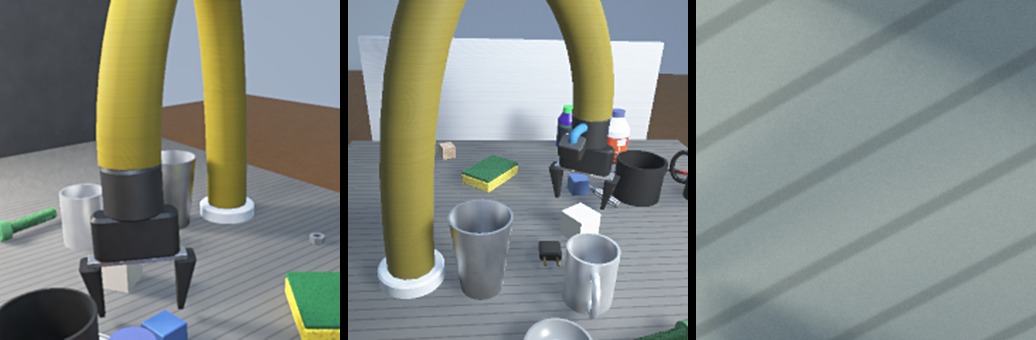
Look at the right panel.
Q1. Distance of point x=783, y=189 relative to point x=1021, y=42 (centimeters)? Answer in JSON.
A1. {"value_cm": 5.2}

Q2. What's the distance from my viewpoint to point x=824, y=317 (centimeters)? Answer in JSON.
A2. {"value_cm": 14.8}

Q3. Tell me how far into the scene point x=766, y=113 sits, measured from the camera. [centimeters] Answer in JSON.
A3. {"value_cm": 13.6}

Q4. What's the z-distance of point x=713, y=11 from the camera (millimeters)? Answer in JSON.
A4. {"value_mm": 131}

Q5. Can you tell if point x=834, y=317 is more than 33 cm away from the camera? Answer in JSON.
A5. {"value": false}

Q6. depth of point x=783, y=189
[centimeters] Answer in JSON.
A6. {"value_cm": 14.0}

